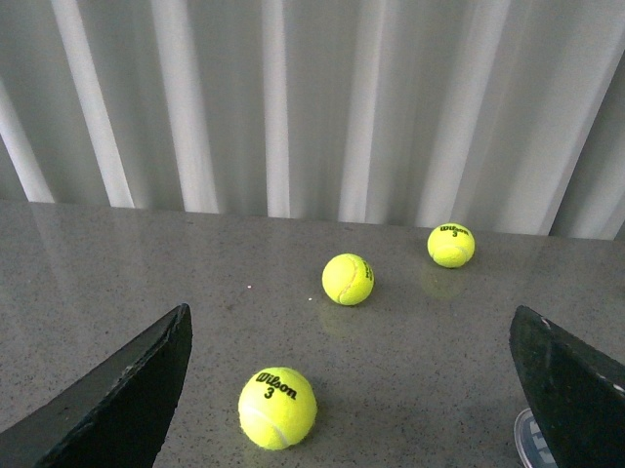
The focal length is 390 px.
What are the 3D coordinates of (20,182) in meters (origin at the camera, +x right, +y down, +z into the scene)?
(-0.537, -0.105, 0.709)

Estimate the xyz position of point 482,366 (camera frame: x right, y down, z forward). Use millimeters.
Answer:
(189, 140, 429)

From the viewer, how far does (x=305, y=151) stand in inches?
25.37

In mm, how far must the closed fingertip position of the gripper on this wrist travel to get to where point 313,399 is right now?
261

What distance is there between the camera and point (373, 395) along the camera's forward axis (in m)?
0.391

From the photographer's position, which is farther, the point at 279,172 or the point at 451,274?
the point at 279,172

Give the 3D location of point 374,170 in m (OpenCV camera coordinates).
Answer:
(0.103, -0.116, 0.648)

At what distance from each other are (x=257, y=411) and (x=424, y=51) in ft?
1.727

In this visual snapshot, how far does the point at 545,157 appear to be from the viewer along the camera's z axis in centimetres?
62.3

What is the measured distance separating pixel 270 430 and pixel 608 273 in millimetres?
592

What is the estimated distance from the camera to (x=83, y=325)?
0.454 m

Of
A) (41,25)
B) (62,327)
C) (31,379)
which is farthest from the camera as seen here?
(41,25)

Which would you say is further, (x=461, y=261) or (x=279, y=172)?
(x=279, y=172)

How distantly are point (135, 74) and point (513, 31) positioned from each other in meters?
0.563

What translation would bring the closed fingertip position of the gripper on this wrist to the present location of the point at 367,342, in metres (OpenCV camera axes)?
(0.056, 0.099, 0.352)

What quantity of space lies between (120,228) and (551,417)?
67.9 cm

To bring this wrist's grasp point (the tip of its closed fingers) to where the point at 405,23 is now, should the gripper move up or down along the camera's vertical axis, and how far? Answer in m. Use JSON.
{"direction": "up", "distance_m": 0.321}

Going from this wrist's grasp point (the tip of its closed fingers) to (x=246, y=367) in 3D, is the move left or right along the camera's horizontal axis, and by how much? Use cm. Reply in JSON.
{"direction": "left", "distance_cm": 7.9}

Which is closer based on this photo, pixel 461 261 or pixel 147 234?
pixel 461 261

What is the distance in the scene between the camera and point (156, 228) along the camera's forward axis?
65.5 cm

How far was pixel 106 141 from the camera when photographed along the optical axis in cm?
64.0

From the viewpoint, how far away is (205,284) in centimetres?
53.2

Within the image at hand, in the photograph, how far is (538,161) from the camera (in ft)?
2.065

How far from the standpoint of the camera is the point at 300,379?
339 mm

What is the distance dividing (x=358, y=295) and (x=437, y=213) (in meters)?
0.287

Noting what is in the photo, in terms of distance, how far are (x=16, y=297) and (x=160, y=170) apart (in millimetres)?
311

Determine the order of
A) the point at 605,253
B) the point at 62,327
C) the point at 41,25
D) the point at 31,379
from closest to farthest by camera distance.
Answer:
the point at 31,379 → the point at 62,327 → the point at 41,25 → the point at 605,253
